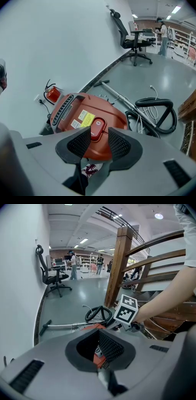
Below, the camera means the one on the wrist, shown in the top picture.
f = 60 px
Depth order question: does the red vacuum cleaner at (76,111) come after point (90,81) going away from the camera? no
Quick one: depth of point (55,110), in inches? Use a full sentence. The camera is separated from point (55,110) by 8.1 inches.
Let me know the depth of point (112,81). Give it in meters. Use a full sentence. The depth of point (112,81) is 0.863 meters.
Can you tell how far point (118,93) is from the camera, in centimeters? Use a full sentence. The camera sees point (118,93) at a depth of 60.9 centimeters.
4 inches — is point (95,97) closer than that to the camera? no
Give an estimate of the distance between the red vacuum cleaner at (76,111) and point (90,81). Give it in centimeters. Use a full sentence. A string stretched from the red vacuum cleaner at (76,111) to point (90,81) would measure 76.8 centimeters.
